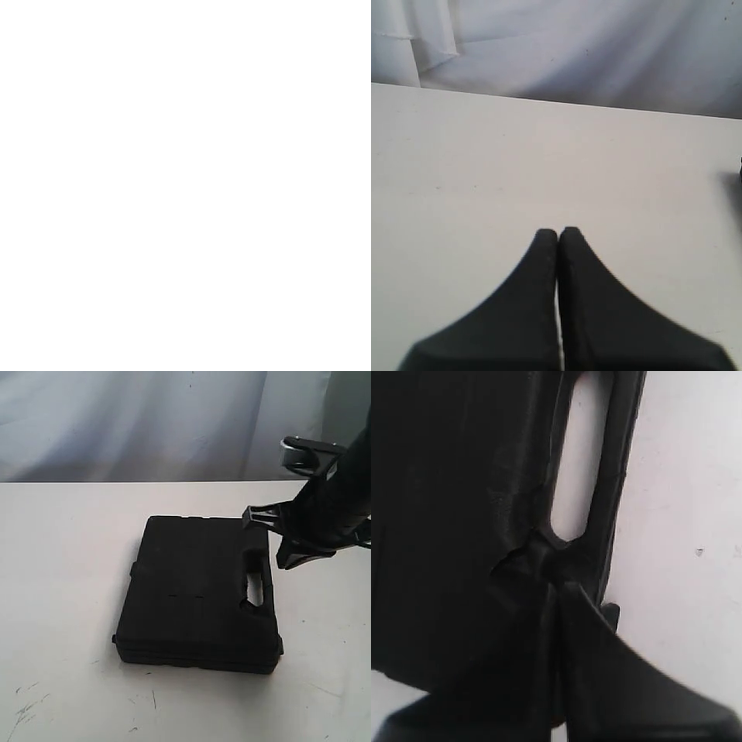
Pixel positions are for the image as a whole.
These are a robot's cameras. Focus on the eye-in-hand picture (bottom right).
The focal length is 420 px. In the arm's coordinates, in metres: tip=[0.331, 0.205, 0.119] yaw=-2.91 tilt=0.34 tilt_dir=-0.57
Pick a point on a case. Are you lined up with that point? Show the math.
Case: at (407, 487)
Where the gripper would land: (592, 568)
Gap right in the picture: about -0.094 m
Gap up in the picture: about 0.037 m
Picture right, in the arm's axes = (cos(yaw), sin(yaw)) = (cos(-2.91), sin(-2.91)) = (-0.973, -0.230)
Picture up, in the arm's axes = (-sin(yaw), cos(yaw)) = (0.230, -0.973)
Move = gap right * picture right + gap up * picture up = -0.094 * (-0.973, -0.230) + 0.037 * (0.230, -0.973) = (0.100, -0.014) m
Target = tip + move = (0.331, 0.205) + (0.100, -0.014) = (0.431, 0.191) m
Distance to move = sqrt(0.100^2 + (-0.014)^2) = 0.101 m
Lined up (within 0.02 m)? 0.101 >= 0.02, so no
